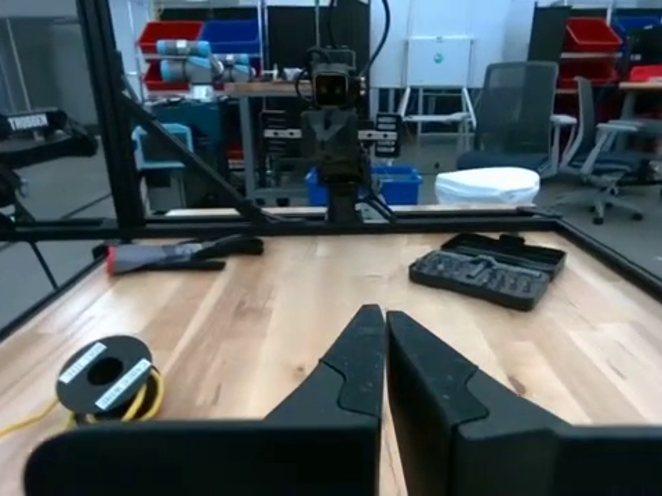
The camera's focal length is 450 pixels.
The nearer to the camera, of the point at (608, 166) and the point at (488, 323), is the point at (488, 323).
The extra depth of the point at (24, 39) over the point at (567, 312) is 3.94 m.
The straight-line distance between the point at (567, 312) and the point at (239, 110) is 2.40 m.
